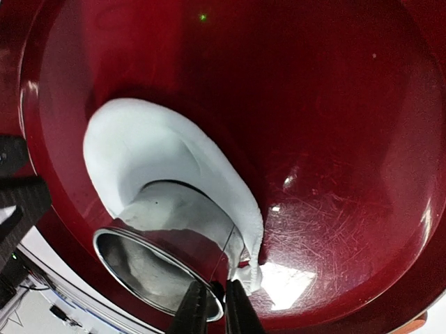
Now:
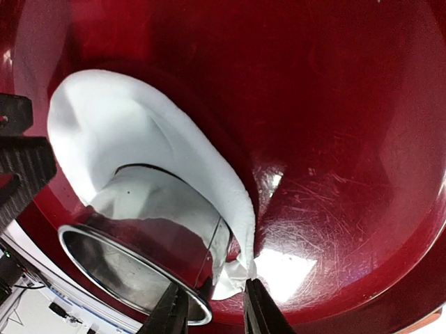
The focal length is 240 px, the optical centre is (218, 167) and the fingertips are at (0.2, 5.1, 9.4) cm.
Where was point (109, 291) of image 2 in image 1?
[133, 291]
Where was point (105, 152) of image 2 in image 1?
[137, 168]
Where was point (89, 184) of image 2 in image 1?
[117, 196]
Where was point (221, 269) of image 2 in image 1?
[235, 272]
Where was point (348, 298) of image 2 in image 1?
[346, 302]
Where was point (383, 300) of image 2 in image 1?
[376, 304]
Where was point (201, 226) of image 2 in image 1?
[221, 235]
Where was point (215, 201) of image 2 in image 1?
[232, 214]
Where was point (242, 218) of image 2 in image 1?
[253, 230]
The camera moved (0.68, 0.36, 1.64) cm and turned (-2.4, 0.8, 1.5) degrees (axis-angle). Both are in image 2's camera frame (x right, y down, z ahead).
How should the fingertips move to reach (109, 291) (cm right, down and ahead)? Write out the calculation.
Same point in image 1: (133, 291)
Lens distortion: too large to triangulate
Estimated depth ≈ 10.6 cm
Right of the camera ≈ -5.7 cm
Down from the camera ≈ 6.5 cm
Offset = (right, down, depth) - fingertips = (-5.7, 6.5, 10.6) - (0.2, 5.1, 9.4) = (-5.9, 1.4, 1.2) cm
Between the fingers? no
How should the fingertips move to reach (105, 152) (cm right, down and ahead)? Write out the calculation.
Same point in image 1: (137, 168)
Lens distortion: too large to triangulate
Estimated depth ≈ 9.3 cm
Right of the camera ≈ -4.7 cm
Down from the camera ≈ -0.7 cm
Offset = (right, down, depth) - fingertips = (-4.7, -0.7, 9.3) - (0.2, 5.1, 9.4) = (-4.9, -5.8, -0.1) cm
Between the fingers? no
